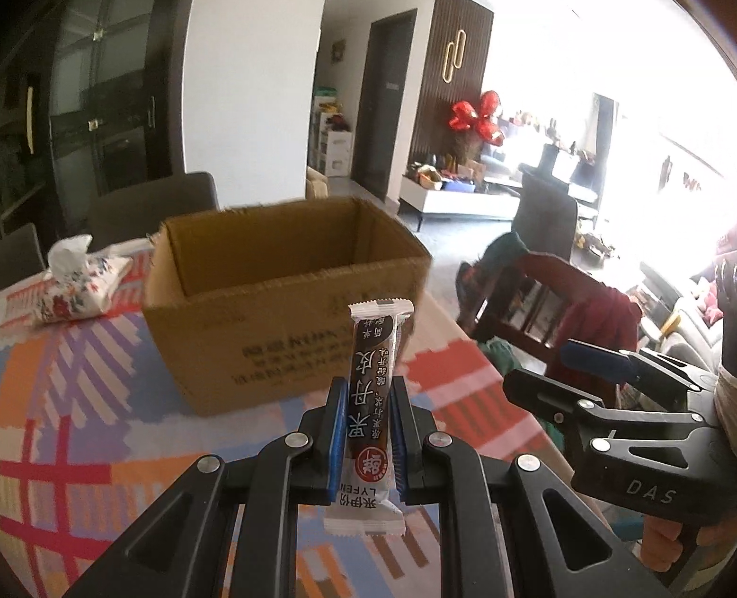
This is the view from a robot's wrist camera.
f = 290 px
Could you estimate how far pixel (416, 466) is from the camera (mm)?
69 millimetres

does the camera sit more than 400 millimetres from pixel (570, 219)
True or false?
true

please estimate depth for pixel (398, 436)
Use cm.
8.4 centimetres

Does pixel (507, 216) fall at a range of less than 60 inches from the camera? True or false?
false

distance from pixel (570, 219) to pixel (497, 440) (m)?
1.180 metres

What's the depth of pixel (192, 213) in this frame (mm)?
578 millimetres

